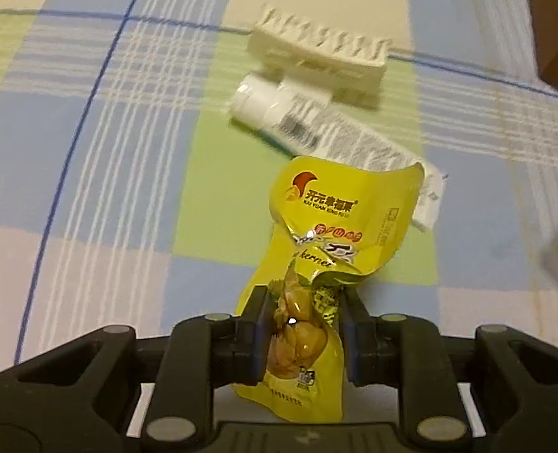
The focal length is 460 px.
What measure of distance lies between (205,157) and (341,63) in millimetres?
98

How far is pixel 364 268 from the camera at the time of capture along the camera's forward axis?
0.502 ft

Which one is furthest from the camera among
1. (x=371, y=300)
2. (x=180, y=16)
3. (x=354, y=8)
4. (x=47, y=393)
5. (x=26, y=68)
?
(x=354, y=8)

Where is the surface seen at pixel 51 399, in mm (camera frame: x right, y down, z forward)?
(-37, 29, 66)

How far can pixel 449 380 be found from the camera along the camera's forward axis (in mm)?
75

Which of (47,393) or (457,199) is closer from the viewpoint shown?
(47,393)

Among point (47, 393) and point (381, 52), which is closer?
point (47, 393)

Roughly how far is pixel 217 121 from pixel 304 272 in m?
0.159

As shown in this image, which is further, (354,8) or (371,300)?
(354,8)

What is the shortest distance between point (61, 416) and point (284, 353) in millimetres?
85

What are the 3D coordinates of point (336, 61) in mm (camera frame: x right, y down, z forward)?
(34, -98, 261)

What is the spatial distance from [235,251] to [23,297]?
0.393ft

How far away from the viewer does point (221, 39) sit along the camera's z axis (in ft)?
1.008

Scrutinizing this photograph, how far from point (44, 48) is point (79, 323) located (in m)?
0.198

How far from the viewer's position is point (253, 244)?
0.250 m

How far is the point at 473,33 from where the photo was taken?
13.72 inches

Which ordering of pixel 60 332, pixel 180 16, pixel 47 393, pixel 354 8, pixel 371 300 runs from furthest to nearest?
pixel 354 8
pixel 180 16
pixel 371 300
pixel 60 332
pixel 47 393

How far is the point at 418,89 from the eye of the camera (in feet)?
1.029

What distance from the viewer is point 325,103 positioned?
0.290m

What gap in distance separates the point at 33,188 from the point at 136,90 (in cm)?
9.2

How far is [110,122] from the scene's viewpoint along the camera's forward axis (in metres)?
0.269

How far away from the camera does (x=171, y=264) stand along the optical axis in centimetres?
23.9

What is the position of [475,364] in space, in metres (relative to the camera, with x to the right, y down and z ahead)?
(0.043, 0.031, 0.093)
